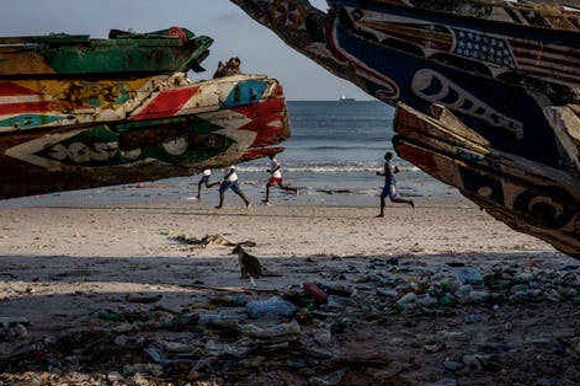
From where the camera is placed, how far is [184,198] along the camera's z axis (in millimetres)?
19329

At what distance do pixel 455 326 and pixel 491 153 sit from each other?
1.97 metres

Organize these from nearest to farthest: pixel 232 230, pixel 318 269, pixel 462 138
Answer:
pixel 462 138
pixel 318 269
pixel 232 230

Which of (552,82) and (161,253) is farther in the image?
(161,253)

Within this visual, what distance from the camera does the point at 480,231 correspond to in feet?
41.9

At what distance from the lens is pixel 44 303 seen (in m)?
6.55

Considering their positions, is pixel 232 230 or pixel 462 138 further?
pixel 232 230

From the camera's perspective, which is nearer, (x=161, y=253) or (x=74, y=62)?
(x=74, y=62)

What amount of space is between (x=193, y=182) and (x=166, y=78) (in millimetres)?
17874

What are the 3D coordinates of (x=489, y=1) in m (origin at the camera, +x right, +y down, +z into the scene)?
(1.98, -1.90, 6.81)

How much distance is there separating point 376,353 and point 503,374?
35.7 inches

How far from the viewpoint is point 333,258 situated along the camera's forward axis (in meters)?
9.36

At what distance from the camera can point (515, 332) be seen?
560 cm

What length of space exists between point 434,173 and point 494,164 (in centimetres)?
38

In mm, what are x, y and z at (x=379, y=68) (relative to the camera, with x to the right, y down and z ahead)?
(975, -1355, 7521)

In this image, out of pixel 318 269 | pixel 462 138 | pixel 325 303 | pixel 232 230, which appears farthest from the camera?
pixel 232 230

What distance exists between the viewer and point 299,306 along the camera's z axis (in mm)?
6510

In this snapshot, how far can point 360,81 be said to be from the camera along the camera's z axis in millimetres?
7769

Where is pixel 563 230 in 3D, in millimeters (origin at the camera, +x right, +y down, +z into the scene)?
(1757, 242, 4427)

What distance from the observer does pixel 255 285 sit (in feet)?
24.9

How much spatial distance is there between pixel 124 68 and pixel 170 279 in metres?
3.52

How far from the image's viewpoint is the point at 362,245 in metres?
10.9

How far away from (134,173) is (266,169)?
23.0m
